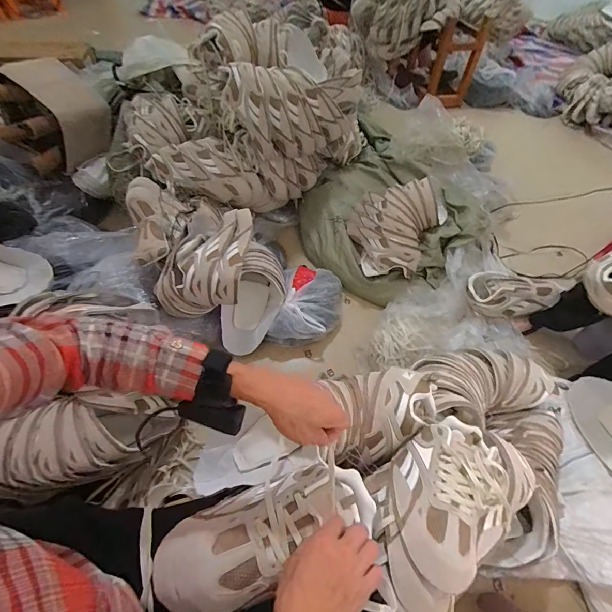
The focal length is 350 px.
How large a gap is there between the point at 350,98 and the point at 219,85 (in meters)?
0.457

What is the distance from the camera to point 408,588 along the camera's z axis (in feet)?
1.416

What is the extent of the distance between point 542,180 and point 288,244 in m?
1.544

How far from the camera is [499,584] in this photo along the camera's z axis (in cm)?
71.2

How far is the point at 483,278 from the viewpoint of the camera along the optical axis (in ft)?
3.601

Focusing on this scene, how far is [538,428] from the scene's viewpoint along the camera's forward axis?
0.740 m

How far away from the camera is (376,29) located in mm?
1904

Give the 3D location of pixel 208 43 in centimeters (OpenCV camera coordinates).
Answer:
(-29.4, -78.7, 104.2)

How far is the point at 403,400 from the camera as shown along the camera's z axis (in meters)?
0.573

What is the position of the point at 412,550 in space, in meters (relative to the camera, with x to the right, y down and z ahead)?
(0.133, 0.306, 0.435)

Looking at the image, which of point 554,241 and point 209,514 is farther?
point 554,241

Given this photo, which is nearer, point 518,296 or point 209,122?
point 518,296

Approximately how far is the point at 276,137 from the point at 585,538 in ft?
4.067

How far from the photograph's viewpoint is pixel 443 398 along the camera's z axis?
0.682 m

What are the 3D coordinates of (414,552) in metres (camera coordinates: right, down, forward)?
(0.135, 0.307, 0.432)

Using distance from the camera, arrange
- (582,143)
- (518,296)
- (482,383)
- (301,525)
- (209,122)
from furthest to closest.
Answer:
(582,143), (209,122), (518,296), (482,383), (301,525)

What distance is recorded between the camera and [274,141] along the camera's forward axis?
102.9cm

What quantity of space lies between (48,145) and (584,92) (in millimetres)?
2601

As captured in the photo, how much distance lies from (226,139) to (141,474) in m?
1.013

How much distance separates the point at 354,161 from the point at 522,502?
1.279 metres

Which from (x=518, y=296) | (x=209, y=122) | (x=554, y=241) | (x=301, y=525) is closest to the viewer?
(x=301, y=525)

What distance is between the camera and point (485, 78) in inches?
78.81

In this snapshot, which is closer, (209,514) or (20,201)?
(209,514)
